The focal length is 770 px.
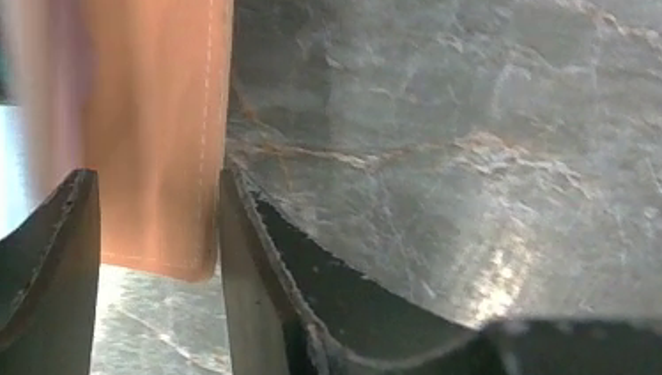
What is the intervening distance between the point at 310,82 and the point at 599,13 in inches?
2.75

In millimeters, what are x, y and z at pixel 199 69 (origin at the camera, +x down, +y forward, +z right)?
(-24, 157, -27)

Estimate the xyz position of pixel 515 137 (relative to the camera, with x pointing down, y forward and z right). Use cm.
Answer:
(-1.3, 19.8, 4.3)

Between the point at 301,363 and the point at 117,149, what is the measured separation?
11.7 cm

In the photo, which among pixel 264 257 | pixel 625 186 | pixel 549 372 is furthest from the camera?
pixel 625 186

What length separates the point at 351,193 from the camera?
20.2cm

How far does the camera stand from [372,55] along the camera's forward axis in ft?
0.66

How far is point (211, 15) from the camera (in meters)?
0.16

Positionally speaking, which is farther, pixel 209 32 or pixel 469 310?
pixel 469 310

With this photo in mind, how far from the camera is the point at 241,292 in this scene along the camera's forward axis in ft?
0.35

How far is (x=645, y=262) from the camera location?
19.6cm

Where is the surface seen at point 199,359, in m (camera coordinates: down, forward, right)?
(0.046, 0.207, -0.036)

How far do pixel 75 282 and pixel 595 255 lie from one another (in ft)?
0.44

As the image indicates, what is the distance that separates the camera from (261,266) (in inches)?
3.77

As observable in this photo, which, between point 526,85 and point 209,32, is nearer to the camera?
point 209,32

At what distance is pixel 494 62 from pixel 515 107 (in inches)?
0.47

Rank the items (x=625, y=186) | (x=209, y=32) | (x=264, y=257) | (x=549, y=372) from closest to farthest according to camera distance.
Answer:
(x=549, y=372)
(x=264, y=257)
(x=209, y=32)
(x=625, y=186)

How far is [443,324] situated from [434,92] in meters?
0.12

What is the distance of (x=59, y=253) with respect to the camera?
9.5 cm

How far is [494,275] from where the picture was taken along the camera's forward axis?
199mm

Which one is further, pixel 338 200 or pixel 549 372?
pixel 338 200

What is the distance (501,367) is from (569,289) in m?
0.17

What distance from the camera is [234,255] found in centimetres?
11.2
